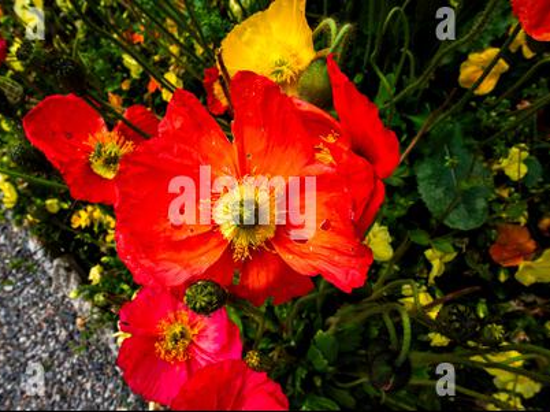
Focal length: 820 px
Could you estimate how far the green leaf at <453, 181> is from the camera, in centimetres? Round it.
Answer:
That's 45 centimetres.
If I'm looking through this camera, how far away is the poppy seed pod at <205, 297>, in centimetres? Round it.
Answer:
About 30 centimetres from the camera.
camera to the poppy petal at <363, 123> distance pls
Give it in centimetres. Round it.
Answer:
It's 27 centimetres away.
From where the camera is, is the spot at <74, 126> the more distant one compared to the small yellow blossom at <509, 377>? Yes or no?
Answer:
no
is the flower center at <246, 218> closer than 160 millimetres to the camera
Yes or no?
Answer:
no
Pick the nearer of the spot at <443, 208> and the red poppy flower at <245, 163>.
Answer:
The red poppy flower at <245, 163> is nearer the lens.
